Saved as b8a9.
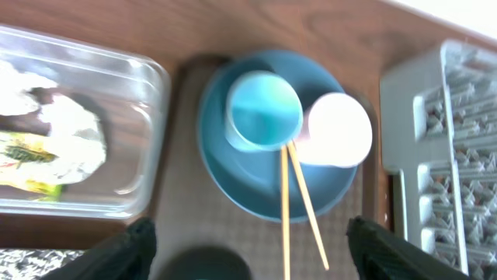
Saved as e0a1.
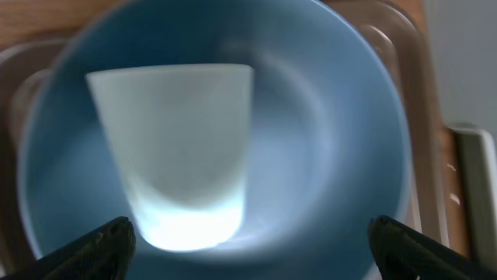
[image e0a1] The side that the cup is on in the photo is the left.
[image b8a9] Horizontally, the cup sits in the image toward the right.
